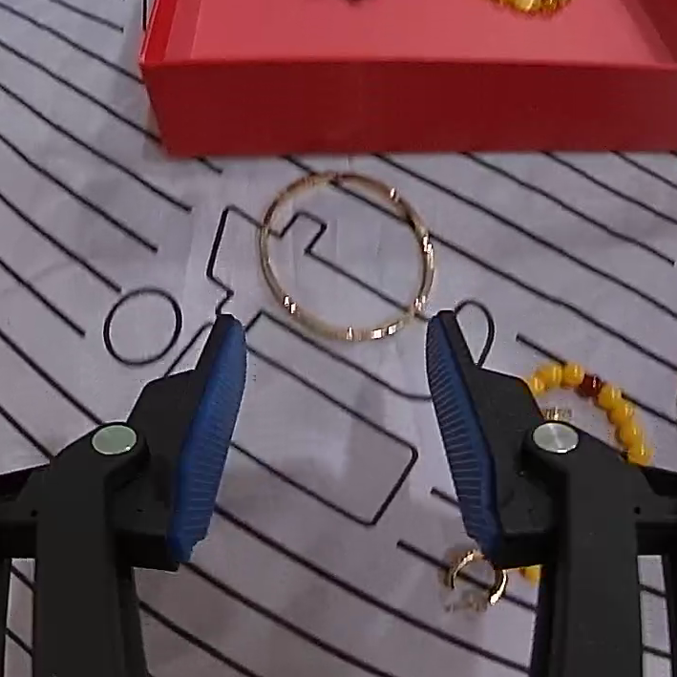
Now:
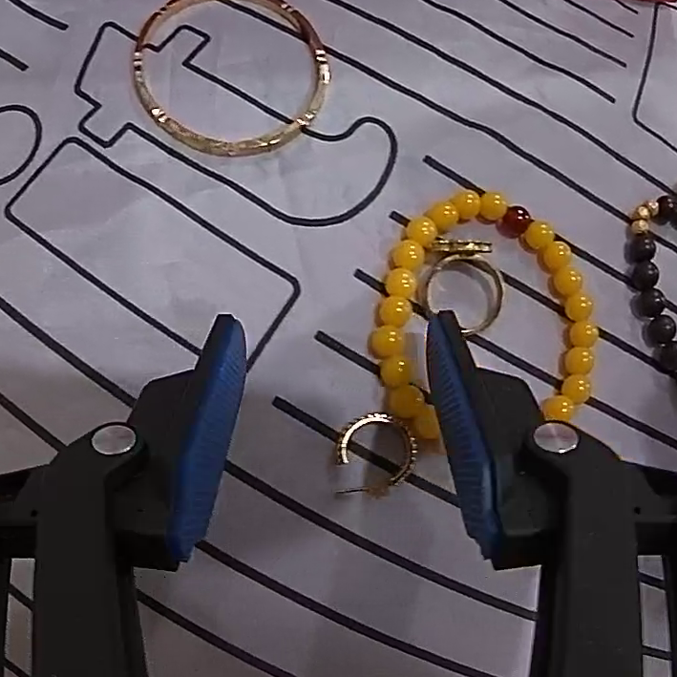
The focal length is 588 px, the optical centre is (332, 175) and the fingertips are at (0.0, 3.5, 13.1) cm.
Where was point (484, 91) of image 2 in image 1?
[564, 267]
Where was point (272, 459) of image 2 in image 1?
[398, 588]
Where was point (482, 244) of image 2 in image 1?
[563, 408]
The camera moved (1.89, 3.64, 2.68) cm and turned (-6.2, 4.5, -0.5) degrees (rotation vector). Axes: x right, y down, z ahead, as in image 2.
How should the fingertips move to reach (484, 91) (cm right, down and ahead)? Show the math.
Match in image 1: (564, 267)
Lens distortion: too large to triangulate
Depth by eye ≈ 17.1 cm
Right of the camera ≈ 4.6 cm
Down from the camera ≈ -2.5 cm
Offset = (right, down, depth) − fingertips = (4.6, -2.5, 17.1) − (0.0, 3.5, 13.1) = (4.6, -6.0, 4.0) cm
Would the fingertips close on that exact spot? no
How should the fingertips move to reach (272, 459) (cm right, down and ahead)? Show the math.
Match in image 1: (398, 588)
Lens distortion: too large to triangulate
Depth by eye ≈ 11.7 cm
Right of the camera ≈ -1.3 cm
Down from the camera ≈ 6.2 cm
Offset = (right, down, depth) − fingertips = (-1.3, 6.2, 11.7) − (0.0, 3.5, 13.1) = (-1.3, 2.7, -1.4) cm
Would the fingertips close on that exact spot? no
